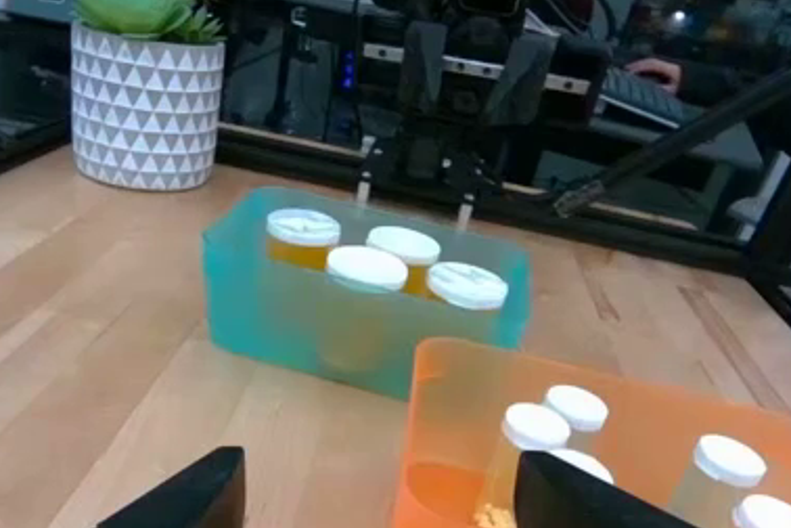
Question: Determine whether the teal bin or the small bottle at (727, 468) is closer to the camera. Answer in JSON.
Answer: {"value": "small bottle"}

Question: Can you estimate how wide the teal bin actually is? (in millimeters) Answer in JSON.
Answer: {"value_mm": 176}

